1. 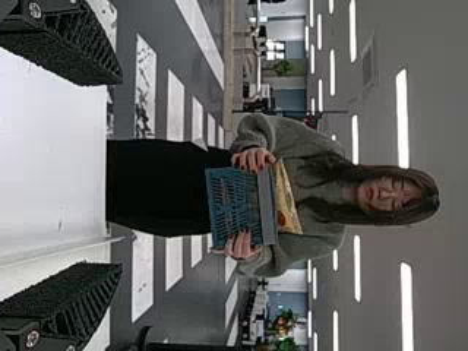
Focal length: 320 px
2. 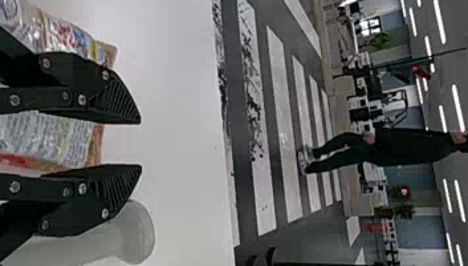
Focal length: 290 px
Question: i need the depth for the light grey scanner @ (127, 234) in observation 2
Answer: About 0.9 feet

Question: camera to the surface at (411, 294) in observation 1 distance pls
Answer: About 12.2 feet

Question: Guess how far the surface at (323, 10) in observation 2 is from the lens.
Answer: About 22.5 feet

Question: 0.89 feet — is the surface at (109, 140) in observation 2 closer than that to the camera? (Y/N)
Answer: N

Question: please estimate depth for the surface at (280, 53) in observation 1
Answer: About 38.4 feet

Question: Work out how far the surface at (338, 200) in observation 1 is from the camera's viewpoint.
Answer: About 3.5 feet

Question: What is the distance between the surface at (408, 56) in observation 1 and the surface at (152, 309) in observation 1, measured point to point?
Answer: About 13.3 feet

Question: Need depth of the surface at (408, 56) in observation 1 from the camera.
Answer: About 12.6 feet

